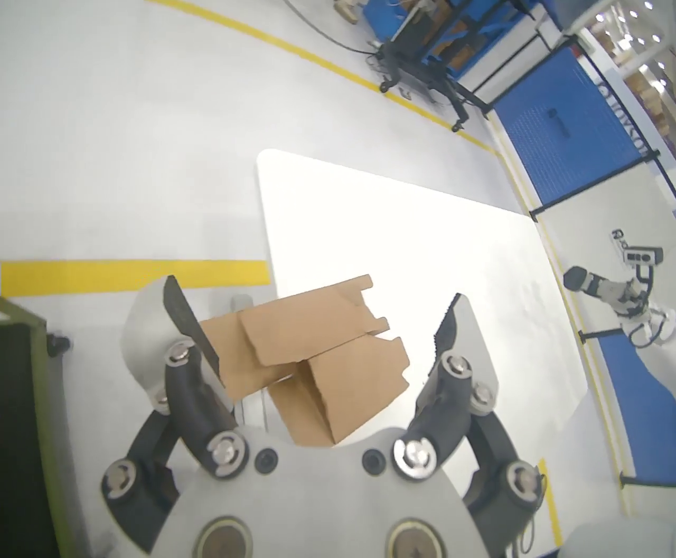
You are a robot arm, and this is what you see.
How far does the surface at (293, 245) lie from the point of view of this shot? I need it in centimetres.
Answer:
The image puts the surface at (293, 245) at a depth of 31.1 centimetres.
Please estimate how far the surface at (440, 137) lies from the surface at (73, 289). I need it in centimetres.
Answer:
The distance separating the surface at (440, 137) and the surface at (73, 289) is roughly 266.0 centimetres.
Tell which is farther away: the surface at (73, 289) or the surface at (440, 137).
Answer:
Of the surface at (73, 289) and the surface at (440, 137), the one sitting further away is the surface at (440, 137).
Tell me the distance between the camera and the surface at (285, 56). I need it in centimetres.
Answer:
The camera depth at the surface at (285, 56) is 146.4 centimetres.
